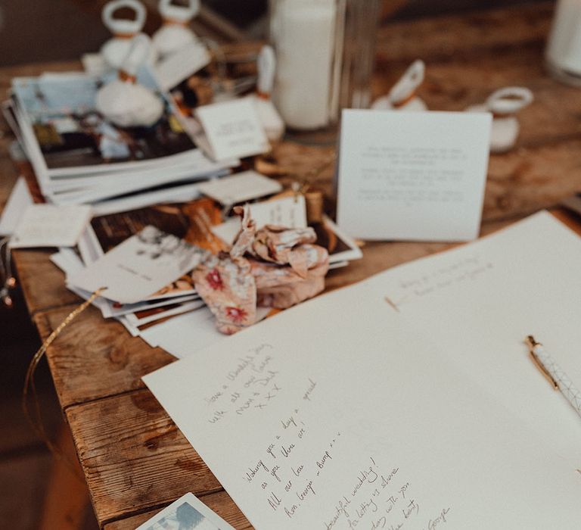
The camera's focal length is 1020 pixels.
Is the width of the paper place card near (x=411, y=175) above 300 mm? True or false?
False.
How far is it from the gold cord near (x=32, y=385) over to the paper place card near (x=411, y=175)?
Approx. 334 mm.
